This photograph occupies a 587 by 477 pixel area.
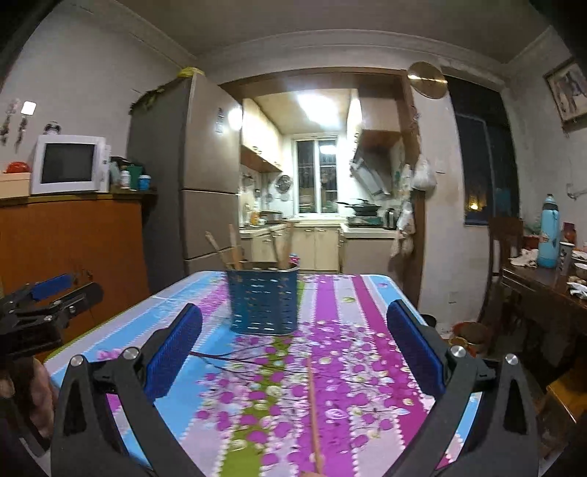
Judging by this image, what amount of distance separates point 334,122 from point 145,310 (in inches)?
133.69

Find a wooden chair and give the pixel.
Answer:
(506, 257)

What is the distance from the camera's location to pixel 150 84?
3.757 feet

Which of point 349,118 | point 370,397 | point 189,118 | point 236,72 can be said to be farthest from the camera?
point 349,118

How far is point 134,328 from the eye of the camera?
40.5cm

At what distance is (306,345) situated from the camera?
0.40 metres

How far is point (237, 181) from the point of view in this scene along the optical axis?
1.47 meters

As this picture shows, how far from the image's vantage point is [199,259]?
1103 mm

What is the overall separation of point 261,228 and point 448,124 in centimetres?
210.4

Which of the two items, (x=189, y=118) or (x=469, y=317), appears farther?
(x=469, y=317)

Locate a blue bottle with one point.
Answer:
[549,231]

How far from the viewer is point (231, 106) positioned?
128.8cm

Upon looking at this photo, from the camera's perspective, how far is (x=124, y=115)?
100.9 cm

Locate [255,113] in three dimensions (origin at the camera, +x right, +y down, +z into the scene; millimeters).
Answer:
(-460, -1533, 2325)

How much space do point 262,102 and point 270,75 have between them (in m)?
0.98

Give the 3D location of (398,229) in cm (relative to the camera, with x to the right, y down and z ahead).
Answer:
(78.5, -10.0, 157.7)

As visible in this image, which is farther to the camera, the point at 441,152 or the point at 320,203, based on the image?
the point at 320,203

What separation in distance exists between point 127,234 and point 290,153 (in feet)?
10.66

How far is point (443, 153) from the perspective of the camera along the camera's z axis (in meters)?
1.30
